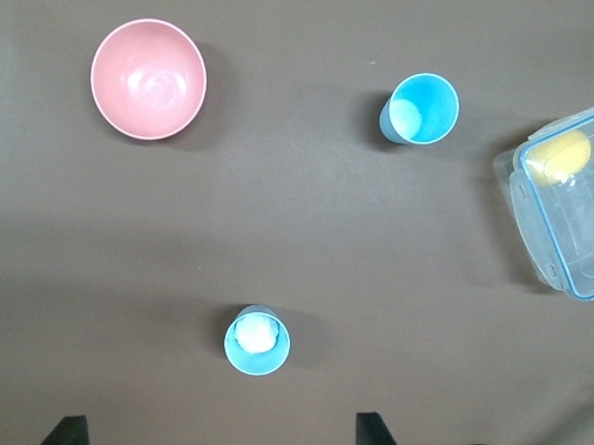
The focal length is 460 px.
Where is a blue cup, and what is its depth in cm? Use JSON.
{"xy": [422, 110], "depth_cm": 55.7}
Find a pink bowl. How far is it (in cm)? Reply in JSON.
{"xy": [148, 79], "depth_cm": 55.2}
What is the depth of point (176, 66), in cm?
54.4
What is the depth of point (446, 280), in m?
0.594
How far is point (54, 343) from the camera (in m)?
0.615
